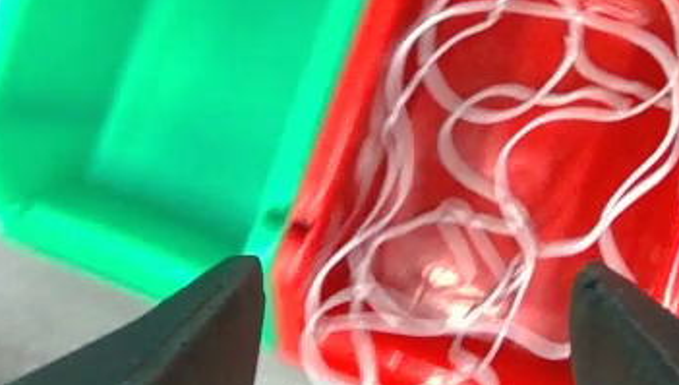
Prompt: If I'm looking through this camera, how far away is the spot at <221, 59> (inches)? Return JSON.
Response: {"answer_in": 13.7}

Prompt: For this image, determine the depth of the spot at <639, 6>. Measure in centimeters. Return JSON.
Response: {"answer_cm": 27.3}

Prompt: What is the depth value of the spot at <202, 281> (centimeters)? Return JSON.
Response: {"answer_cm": 13.2}

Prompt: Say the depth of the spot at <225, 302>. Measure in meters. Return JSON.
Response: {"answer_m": 0.127}

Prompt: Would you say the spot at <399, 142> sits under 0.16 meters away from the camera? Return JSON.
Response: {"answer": false}

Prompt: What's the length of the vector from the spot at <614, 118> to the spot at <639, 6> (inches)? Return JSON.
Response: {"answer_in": 1.7}

